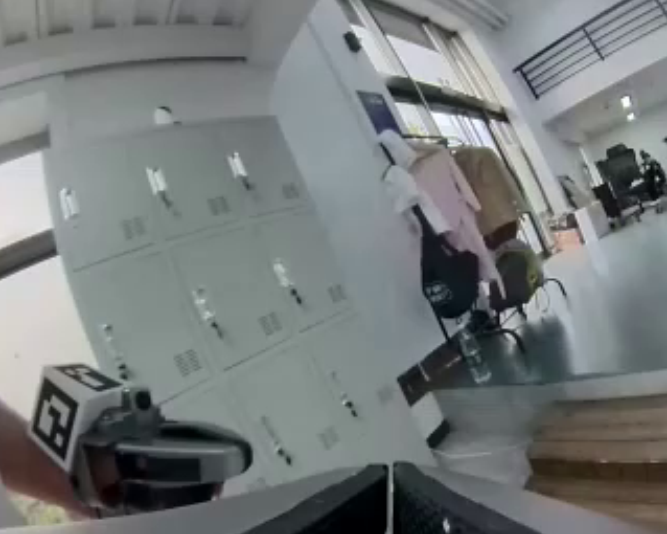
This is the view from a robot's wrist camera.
Of the spot at (371, 160) and the spot at (586, 319), the lower depth value goes to the spot at (586, 319).
The spot at (605, 294) lies at roughly 5.4 feet from the camera.
From the lens, the spot at (356, 189) is about 6.6 feet away.
The range from the camera to the spot at (389, 80) is 10.1 feet.
Along the camera's viewing axis, the spot at (241, 86) is 5.9 feet out.
The spot at (210, 346) is at a depth of 3.0 feet.
